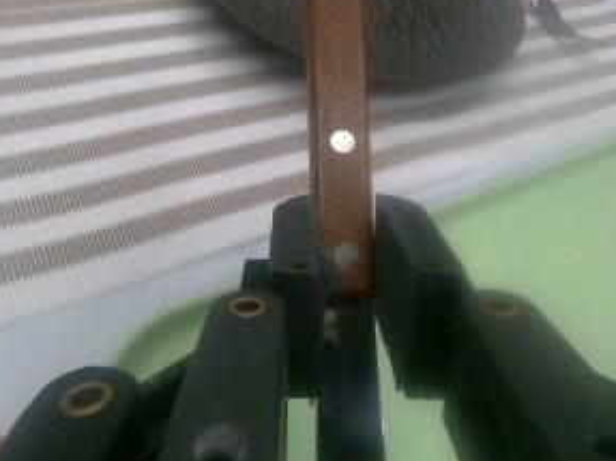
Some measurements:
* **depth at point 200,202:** 7 in
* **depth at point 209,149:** 8 in
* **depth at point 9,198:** 7 in
